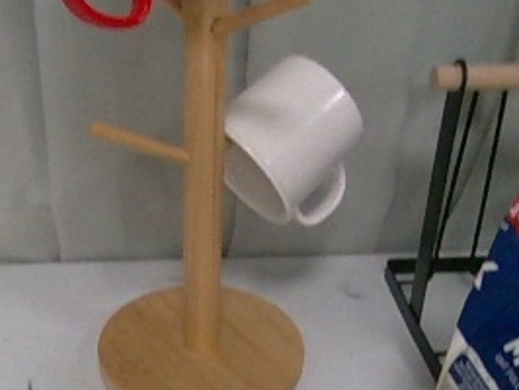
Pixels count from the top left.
width across the cup @ (x=291, y=129):
6.8 cm
distance camera to the cup @ (x=291, y=129):
40.1 cm
